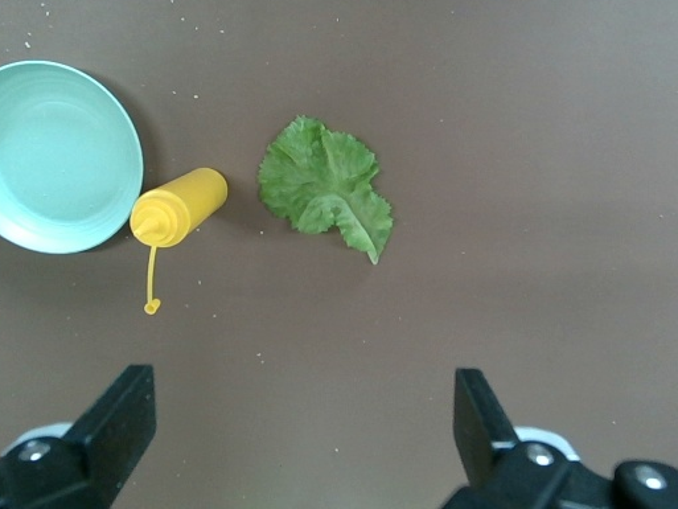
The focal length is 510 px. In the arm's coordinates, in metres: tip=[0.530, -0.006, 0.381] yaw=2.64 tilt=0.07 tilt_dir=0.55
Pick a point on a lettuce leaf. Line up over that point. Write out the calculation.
Lettuce leaf: pixel (317, 172)
Spot straight below the gripper: (340, 188)
Gap right in the image ≈ -0.024 m
Gap up in the image ≈ 0.017 m
Image right, in the arm's axes = (cos(yaw), sin(yaw)) = (cos(2.64), sin(2.64)) = (-0.877, 0.481)
Image up, in the arm's axes = (-sin(yaw), cos(yaw)) = (-0.481, -0.877)
Move = gap right * image right + gap up * image up = -0.024 * (-0.877, 0.481) + 0.017 * (-0.481, -0.877) = (0.013, -0.026) m
New position = tip + move = (0.530, -0.006) + (0.013, -0.026) = (0.543, -0.032) m
Length of the move = sqrt(0.013^2 + (-0.026)^2) = 0.029 m
Lined up before the move (within 0.02 m)? 0.029 >= 0.02, so no
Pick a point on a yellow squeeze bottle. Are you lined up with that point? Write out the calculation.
Yellow squeeze bottle: pixel (171, 210)
Spot straight below the gripper: (340, 188)
Gap right in the image ≈ -0.128 m
Gap up in the image ≈ 0.007 m, ignoring height (the point only appears below the landing spot because of the viewpoint)
Image right, in the arm's axes = (cos(yaw), sin(yaw)) = (cos(2.64), sin(2.64)) = (-0.877, 0.481)
Image up, in the arm's axes = (-sin(yaw), cos(yaw)) = (-0.481, -0.877)
Move = gap right * image right + gap up * image up = -0.128 * (-0.877, 0.481) + 0.007 * (-0.481, -0.877) = (0.109, -0.068) m
New position = tip + move = (0.530, -0.006) + (0.109, -0.068) = (0.639, -0.074) m
Length of the move = sqrt(0.109^2 + (-0.068)^2) = 0.128 m
Lined up (within 0.02 m)? 0.128 >= 0.02, so no
